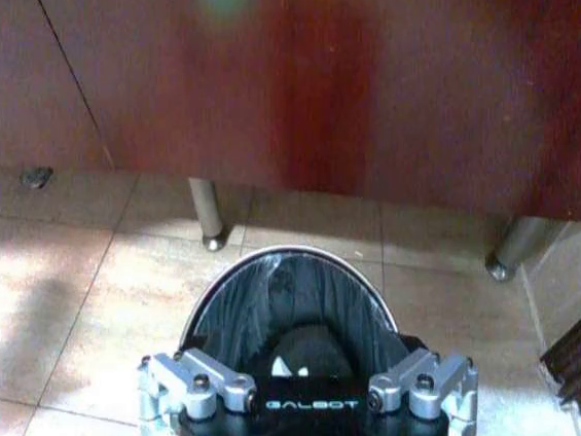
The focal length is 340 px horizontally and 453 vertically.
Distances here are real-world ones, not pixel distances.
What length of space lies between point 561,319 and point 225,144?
663 mm

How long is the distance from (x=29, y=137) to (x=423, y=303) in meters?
0.804

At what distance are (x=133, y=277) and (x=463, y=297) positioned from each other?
2.441ft

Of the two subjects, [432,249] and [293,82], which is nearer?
[293,82]

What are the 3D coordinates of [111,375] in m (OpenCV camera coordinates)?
(-0.354, 0.234, 0.643)

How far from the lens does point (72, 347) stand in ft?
2.212

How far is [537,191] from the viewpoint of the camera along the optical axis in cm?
53.3

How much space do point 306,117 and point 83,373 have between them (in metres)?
0.573

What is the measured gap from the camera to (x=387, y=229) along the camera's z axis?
2.698ft

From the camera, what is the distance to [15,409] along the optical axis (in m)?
0.611

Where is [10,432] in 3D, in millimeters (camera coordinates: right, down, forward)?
(-513, 295, 590)

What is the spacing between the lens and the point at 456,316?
0.705 metres

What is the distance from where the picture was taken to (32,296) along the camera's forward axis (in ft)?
2.421

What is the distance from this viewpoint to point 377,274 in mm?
761

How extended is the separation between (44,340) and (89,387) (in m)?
0.147

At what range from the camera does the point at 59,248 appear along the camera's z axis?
810mm

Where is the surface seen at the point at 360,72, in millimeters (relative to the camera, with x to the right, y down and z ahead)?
(93, -146, 452)

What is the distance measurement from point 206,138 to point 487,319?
62.9cm

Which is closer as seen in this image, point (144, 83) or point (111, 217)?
point (144, 83)

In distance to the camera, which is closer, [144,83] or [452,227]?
[144,83]

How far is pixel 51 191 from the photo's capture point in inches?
35.81
